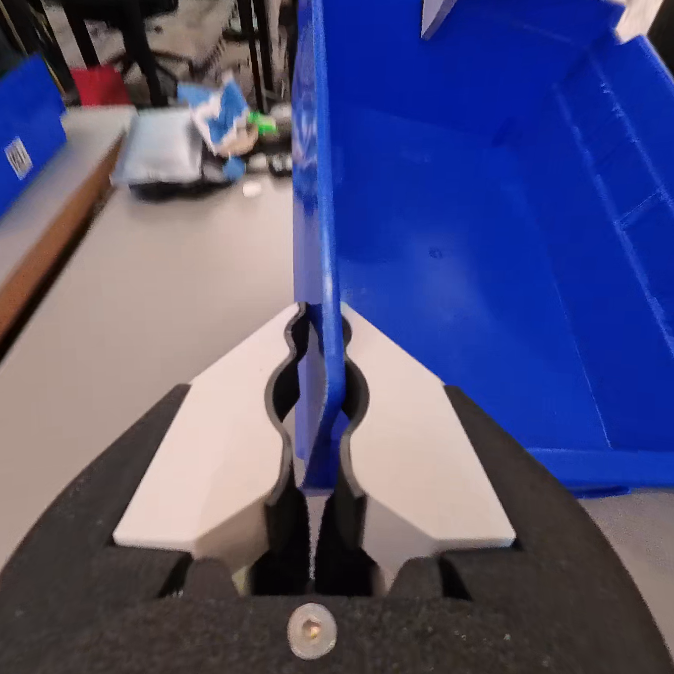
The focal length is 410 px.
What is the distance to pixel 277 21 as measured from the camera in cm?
249.1

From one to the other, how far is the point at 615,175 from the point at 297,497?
278 mm

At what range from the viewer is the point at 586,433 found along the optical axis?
232mm

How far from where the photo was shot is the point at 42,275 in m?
0.440

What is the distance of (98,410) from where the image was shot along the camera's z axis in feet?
1.026

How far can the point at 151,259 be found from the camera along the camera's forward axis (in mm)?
441

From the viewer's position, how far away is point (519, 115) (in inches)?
12.83

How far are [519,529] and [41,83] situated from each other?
72.6 centimetres

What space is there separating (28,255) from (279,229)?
26.9cm

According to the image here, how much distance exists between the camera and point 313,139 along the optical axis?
154mm

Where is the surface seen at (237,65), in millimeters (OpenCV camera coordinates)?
(-685, -1835, 2780)

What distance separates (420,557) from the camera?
0.204 ft

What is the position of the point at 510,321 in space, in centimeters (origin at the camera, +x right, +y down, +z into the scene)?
(10.4, -0.9, 25.2)

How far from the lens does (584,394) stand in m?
0.244

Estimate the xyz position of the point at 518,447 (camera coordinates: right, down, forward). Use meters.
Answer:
(0.036, 0.022, 0.082)

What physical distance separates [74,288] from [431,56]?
1.260ft

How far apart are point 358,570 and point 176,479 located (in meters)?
0.203
